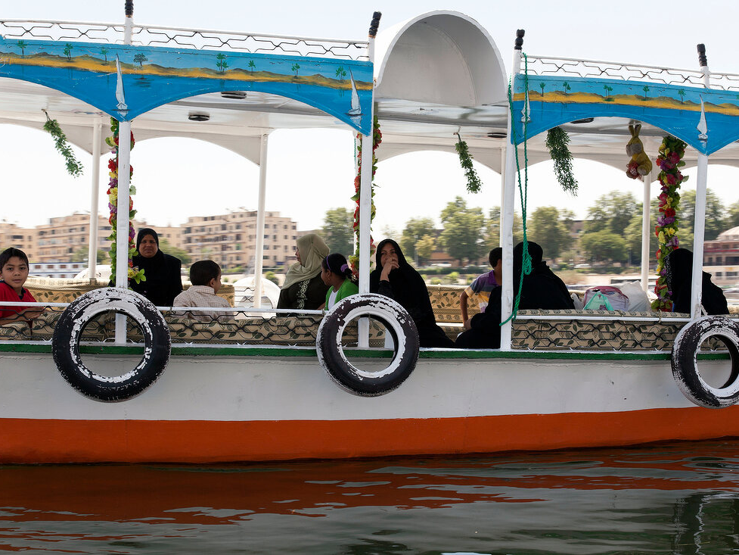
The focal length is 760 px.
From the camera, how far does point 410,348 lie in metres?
4.89

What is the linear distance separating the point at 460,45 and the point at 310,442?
2982 millimetres

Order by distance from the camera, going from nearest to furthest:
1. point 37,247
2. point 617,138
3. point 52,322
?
1. point 52,322
2. point 617,138
3. point 37,247

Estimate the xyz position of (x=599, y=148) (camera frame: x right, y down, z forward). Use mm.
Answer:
(2456, -1373, 8138)

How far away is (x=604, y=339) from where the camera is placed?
560cm

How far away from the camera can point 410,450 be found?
520cm

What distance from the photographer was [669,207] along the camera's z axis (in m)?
6.46

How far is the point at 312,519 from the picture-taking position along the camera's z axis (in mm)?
4008

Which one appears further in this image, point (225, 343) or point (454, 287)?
point (454, 287)

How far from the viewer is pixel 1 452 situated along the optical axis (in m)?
4.66

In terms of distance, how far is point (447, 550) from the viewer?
3.65 metres

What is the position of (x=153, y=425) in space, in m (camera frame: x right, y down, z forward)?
(-1.37, 0.94, 4.81)

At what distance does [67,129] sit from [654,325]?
18.8ft

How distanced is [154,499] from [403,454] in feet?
5.65

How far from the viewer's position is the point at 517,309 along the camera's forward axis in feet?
17.3

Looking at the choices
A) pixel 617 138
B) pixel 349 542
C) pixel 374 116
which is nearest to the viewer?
pixel 349 542

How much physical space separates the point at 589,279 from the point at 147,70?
3752 cm

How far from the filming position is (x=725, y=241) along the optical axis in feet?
120

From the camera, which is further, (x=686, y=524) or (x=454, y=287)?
(x=454, y=287)

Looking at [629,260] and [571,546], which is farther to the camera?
[629,260]

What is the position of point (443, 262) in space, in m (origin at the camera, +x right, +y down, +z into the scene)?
(4.26, -0.87, 43.66)

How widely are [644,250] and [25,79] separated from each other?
649 centimetres

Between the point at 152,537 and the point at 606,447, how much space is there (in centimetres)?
346
